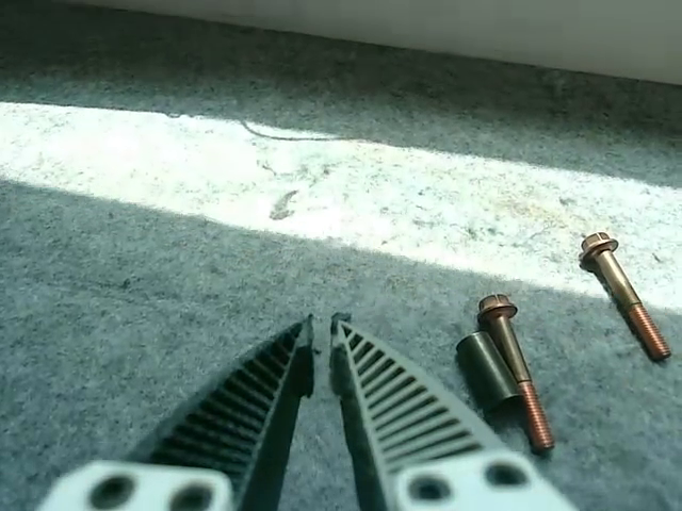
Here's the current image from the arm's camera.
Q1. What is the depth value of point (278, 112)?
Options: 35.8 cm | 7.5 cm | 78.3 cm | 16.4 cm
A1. 35.8 cm

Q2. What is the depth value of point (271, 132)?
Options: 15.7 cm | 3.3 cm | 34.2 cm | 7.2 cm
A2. 34.2 cm

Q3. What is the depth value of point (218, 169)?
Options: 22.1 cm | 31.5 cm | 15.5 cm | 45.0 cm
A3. 31.5 cm

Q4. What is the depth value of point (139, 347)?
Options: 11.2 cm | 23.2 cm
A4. 23.2 cm

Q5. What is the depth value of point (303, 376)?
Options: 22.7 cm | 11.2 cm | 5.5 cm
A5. 11.2 cm

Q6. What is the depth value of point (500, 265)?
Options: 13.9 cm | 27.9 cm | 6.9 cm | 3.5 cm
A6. 27.9 cm

